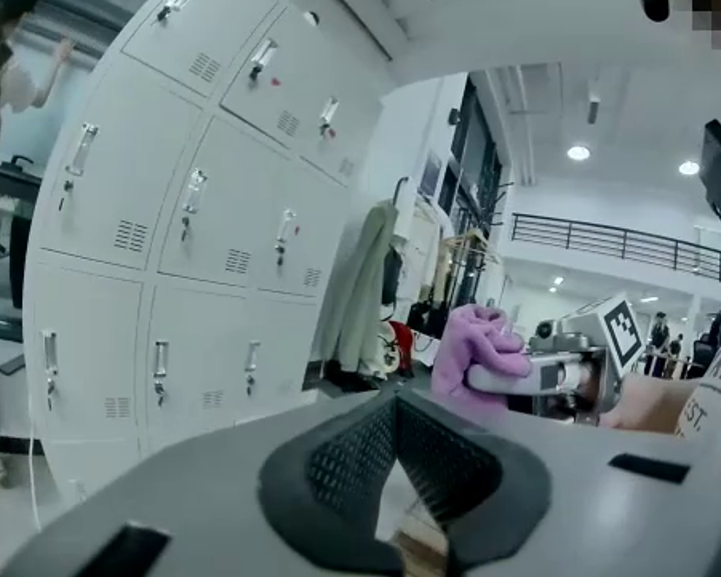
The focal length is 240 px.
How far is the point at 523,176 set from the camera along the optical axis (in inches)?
229.02

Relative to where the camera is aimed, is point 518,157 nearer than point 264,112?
No

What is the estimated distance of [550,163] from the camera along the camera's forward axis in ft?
16.122

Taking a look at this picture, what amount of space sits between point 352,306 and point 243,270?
808mm

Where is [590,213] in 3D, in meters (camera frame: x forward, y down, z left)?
(4.673, -2.024, -6.260)

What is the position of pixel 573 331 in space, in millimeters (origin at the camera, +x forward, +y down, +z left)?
(181, 46, -205)

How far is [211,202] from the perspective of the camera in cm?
59.2

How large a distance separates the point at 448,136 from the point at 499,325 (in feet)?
9.923

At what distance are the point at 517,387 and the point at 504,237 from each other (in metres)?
7.003

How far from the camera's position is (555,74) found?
2.561 m

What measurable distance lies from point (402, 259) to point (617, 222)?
7153 millimetres

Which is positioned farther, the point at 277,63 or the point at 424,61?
the point at 424,61

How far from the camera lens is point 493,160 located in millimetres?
4915

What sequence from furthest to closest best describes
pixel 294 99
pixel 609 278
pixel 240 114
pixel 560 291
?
pixel 560 291 > pixel 609 278 > pixel 294 99 > pixel 240 114

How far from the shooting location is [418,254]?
168.0cm

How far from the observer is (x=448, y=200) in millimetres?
3415

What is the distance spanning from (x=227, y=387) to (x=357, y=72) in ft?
4.231

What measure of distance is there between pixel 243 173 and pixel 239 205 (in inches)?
3.67

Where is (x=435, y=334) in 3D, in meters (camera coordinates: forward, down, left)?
(2.416, 0.493, -0.774)

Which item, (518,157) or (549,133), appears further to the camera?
(518,157)

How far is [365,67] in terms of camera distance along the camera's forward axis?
133.4 centimetres

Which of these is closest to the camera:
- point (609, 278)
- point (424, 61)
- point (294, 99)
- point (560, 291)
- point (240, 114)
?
point (240, 114)

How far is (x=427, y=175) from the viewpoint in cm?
225.5
